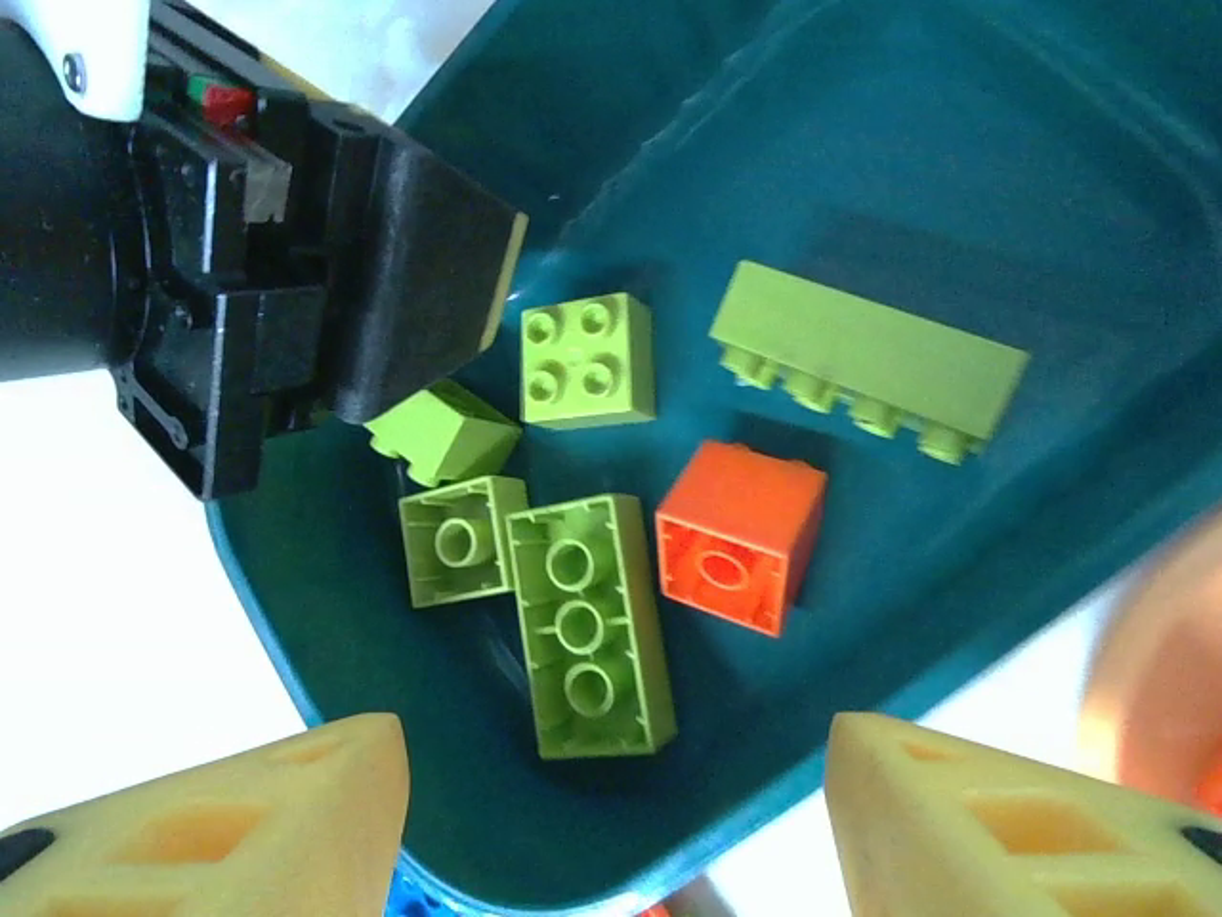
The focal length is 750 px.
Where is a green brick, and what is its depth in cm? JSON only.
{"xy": [587, 610], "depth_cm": 19.5}
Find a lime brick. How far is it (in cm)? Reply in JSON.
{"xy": [587, 348], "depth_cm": 19.6}
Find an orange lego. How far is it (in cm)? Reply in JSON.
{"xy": [739, 514], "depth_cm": 17.2}
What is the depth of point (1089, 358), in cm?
17.0
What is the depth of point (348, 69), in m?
0.270
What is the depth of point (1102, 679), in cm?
16.4
